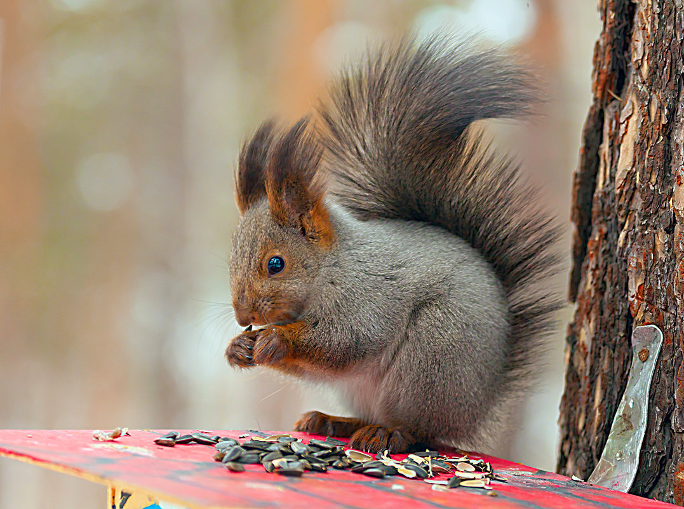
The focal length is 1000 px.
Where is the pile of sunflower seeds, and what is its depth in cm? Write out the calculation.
Pixel: (338, 458)
Opposite edges: (154, 442), (505, 480)
Size in pixels = sqrt((505 - 154)^2 + (480 - 442)^2) = 353 px
Real size ≈ 15.7 cm
Depth = focal length * real size / size in pixels = 1000 * 15.7 / 353 = 44.5 cm
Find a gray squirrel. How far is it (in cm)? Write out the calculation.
Pixel: (397, 250)
Opposite edges: (397, 452), (403, 37)
Size in pixels = sqrt((403 - 397)^2 + (452 - 37)^2) = 415 px
Real size ≈ 21.7 cm
Depth = focal length * real size / size in pixels = 1000 * 21.7 / 415 = 52.3 cm
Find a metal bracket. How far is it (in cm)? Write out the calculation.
Pixel: (630, 415)
Opposite edges: (611, 488), (653, 325)
Size in pixels = sqrt((653 - 611)^2 + (488 - 325)^2) = 168 px
Real size ≈ 8.2 cm
Depth = focal length * real size / size in pixels = 1000 * 8.2 / 168 = 48.8 cm
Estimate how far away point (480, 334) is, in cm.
50.4
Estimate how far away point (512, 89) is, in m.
0.523
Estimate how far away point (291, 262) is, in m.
0.513
